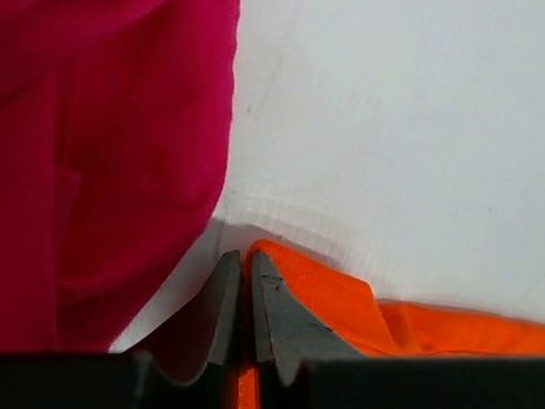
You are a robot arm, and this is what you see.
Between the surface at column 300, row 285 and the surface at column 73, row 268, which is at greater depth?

the surface at column 300, row 285

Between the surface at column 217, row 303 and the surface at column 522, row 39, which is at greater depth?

the surface at column 522, row 39

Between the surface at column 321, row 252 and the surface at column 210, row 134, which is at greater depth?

the surface at column 321, row 252

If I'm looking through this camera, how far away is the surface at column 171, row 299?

14.9 centimetres

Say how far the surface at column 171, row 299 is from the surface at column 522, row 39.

17.2 centimetres

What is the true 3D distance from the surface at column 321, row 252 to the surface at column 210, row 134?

6.8 centimetres

